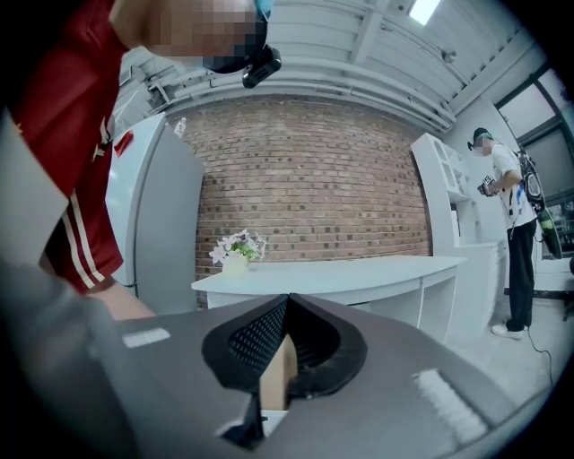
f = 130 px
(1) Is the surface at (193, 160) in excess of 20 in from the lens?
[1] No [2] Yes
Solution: 2
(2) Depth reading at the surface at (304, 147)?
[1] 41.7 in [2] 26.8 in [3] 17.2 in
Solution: 1
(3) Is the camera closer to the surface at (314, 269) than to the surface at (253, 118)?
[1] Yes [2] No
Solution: 1
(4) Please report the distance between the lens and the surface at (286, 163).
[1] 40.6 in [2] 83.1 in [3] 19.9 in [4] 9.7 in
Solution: 1
